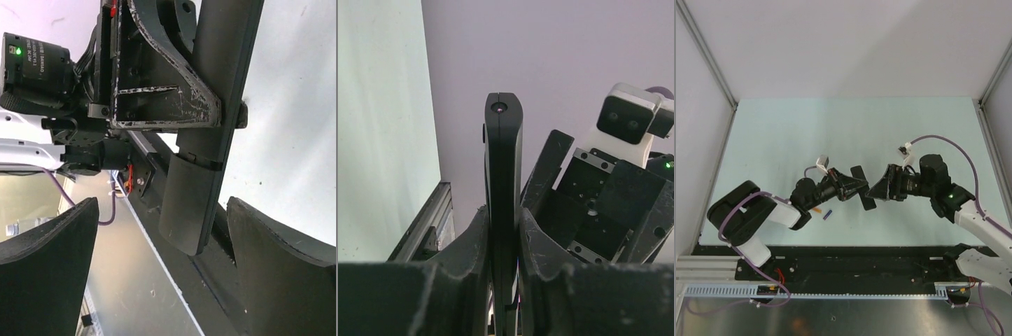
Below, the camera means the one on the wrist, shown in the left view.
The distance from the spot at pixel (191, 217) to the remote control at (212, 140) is 5 cm.
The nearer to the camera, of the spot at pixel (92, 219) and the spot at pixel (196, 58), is the spot at pixel (92, 219).
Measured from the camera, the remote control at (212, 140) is 15 cm away.
